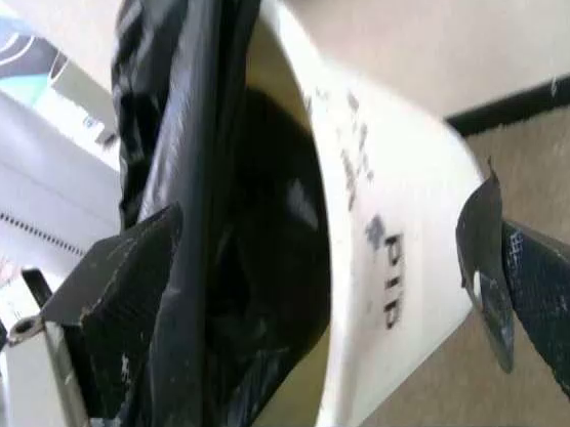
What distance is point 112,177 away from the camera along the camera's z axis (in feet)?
4.22

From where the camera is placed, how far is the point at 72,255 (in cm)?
122.0

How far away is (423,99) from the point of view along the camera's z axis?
60.9 cm

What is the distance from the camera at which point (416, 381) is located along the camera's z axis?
556 mm

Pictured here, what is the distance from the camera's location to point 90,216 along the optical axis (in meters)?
1.24
